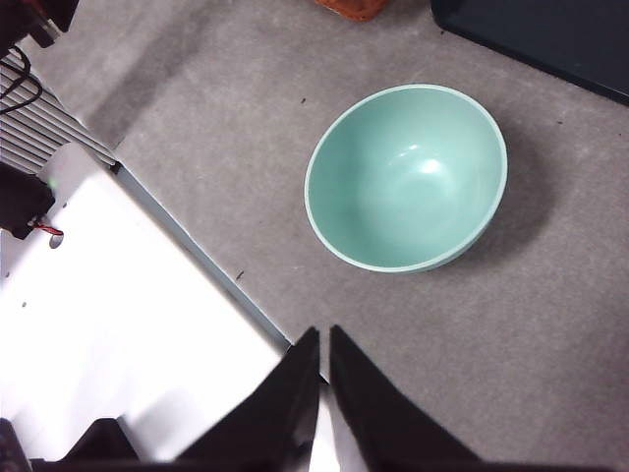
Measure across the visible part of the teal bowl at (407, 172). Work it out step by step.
Physical size ~ 11.7 cm
Opposite edges: (306, 178), (505, 178)
Apparent size = 505 - 306 = 199 px
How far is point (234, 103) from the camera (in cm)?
41.2
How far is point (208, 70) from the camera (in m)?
0.441
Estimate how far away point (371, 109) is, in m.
0.284
